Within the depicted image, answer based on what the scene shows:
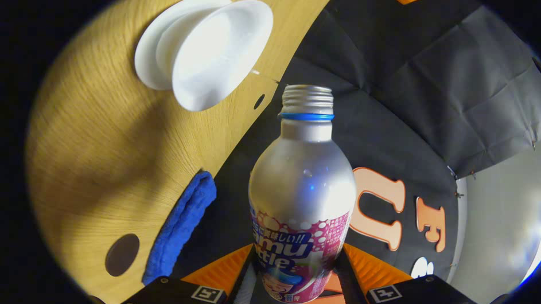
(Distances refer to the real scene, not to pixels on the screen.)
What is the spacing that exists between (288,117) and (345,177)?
43 mm

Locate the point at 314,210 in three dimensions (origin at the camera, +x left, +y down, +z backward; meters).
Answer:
(-0.019, 0.029, -0.075)

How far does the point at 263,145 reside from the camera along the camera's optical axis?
0.53 m

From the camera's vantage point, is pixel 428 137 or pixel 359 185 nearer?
pixel 359 185

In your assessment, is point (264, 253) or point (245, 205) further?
point (245, 205)

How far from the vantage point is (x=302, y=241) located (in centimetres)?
8.0

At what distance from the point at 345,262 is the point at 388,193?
0.56m

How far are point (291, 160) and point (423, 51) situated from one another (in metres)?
1.06

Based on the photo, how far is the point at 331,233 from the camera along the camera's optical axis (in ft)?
0.27

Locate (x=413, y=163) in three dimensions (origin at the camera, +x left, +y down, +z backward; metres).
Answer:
(-0.625, 0.045, -0.630)

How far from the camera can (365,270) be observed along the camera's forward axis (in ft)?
0.25

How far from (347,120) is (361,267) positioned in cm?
59.4

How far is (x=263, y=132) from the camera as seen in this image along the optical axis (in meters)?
0.55

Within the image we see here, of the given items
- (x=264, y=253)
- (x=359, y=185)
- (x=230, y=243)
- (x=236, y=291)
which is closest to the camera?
(x=236, y=291)

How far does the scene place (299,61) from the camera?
2.039 ft

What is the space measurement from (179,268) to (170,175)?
32.1cm

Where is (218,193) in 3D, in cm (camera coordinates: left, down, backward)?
(13.8, 11.9, -45.2)

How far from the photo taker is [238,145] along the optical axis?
528 millimetres

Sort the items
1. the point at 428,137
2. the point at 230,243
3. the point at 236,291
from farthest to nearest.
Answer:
the point at 428,137, the point at 230,243, the point at 236,291

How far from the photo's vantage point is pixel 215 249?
1.206 feet

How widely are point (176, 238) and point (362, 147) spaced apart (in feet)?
2.02

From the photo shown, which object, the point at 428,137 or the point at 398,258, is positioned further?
the point at 428,137

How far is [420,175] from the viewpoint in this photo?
0.61 m
